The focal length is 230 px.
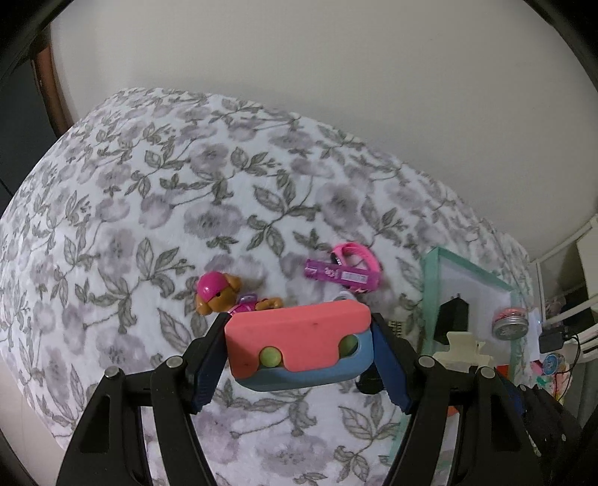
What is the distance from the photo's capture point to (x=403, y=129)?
35.1 cm

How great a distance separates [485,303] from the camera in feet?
0.94

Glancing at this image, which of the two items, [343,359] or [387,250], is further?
[387,250]

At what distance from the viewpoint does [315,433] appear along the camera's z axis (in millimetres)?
184

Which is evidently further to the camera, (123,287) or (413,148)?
(413,148)

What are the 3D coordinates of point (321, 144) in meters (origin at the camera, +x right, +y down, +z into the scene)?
(0.040, -0.193, 0.359)

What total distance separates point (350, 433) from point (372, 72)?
522 millimetres

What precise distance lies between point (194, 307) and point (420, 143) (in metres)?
0.46

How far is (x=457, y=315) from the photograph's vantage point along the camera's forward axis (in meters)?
0.22

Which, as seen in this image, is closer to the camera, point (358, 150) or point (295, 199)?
point (295, 199)

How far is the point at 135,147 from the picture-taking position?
294mm

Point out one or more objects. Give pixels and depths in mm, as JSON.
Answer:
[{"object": "floral blanket", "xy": [150, 209], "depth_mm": 252}, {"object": "pink-and-blue case", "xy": [299, 337], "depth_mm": 99}, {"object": "toy puppy", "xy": [224, 295], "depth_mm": 198}]

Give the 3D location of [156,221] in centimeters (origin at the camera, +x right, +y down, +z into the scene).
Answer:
(-17.8, -4.5, 24.8)

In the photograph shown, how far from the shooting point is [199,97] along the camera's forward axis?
0.38 meters

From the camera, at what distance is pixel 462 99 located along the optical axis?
25.0 centimetres

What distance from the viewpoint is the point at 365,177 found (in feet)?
1.12

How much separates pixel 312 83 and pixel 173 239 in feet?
1.20

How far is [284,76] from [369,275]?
396 millimetres
